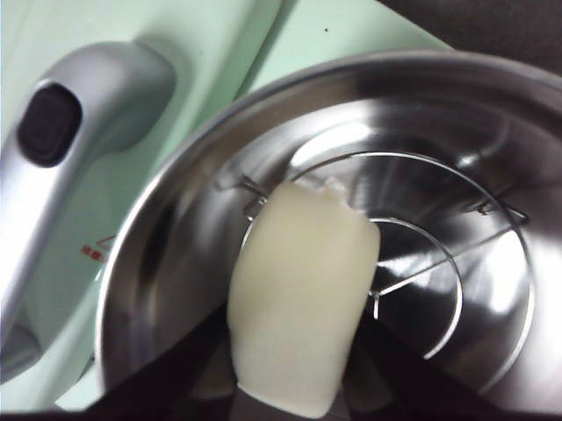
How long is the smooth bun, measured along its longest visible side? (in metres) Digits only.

0.056

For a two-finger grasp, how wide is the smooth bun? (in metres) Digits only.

0.032

